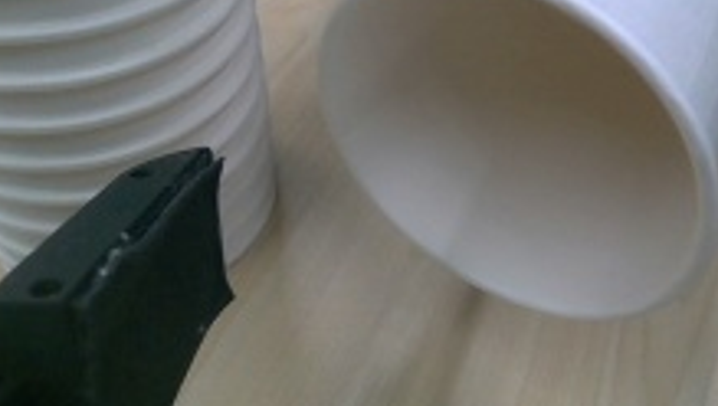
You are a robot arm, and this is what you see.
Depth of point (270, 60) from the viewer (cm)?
27.9 cm.
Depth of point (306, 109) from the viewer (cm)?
26.2 cm.
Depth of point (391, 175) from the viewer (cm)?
16.3 cm.
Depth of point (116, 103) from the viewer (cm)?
15.4 cm.
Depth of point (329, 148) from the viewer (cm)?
25.0 cm.
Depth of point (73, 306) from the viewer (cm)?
6.8 cm.
